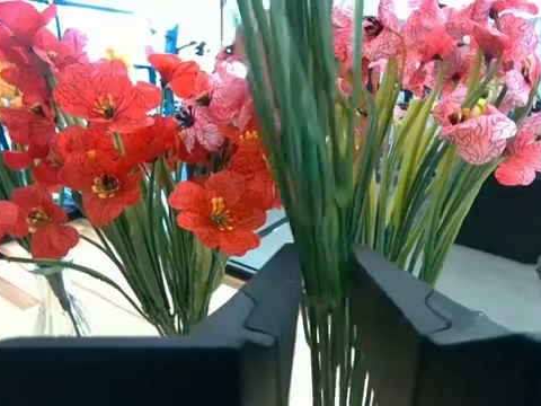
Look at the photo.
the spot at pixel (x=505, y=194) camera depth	2.149 meters
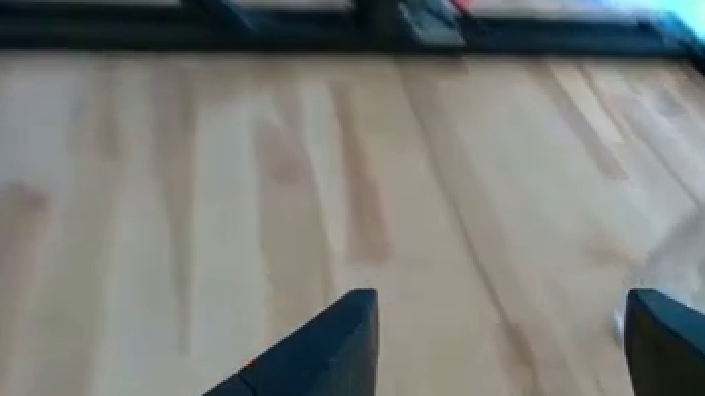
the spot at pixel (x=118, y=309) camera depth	0.403 meters
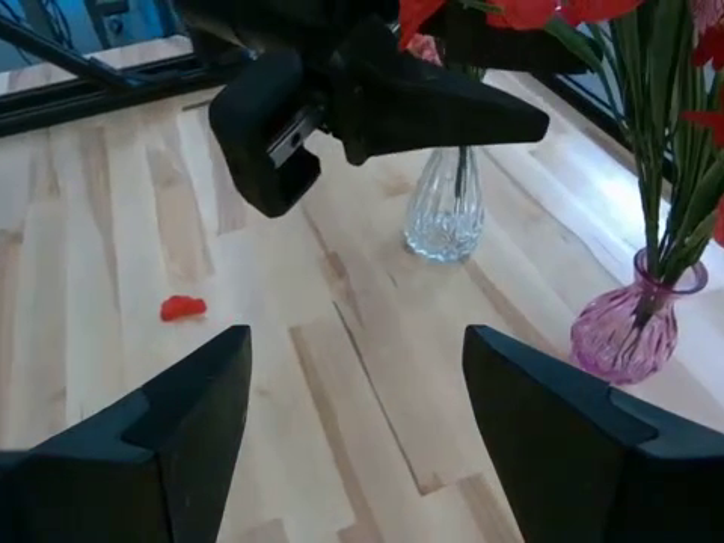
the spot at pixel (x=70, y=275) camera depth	0.435 meters
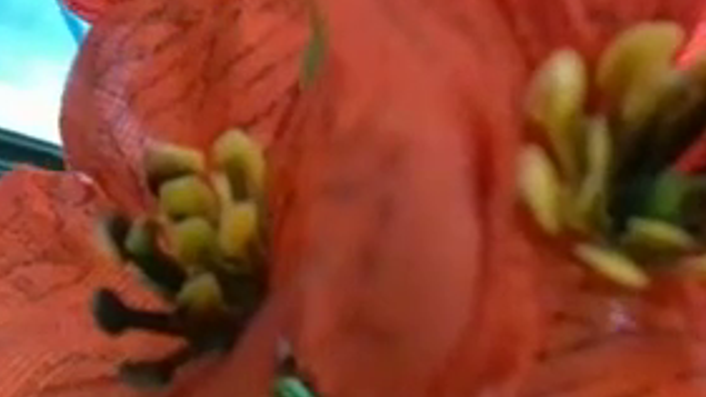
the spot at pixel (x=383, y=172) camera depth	0.060 meters
